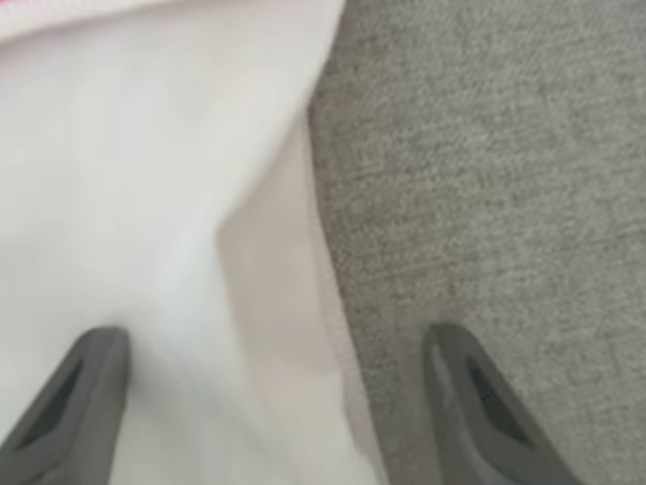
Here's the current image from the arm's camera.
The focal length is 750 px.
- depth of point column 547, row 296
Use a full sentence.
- The camera is separated from point column 547, row 296 by 10.0cm.
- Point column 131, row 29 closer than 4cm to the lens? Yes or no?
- no
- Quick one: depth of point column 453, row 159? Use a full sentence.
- From the viewpoint of this photo, point column 453, row 159 is 10.1cm away.
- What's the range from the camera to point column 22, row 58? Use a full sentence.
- The photo places point column 22, row 58 at a depth of 9.2cm.
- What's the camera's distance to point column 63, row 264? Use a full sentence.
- Point column 63, row 264 sits 9.5cm from the camera.
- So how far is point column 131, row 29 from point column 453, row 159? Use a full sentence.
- Point column 131, row 29 and point column 453, row 159 sit about 4.5cm from each other.
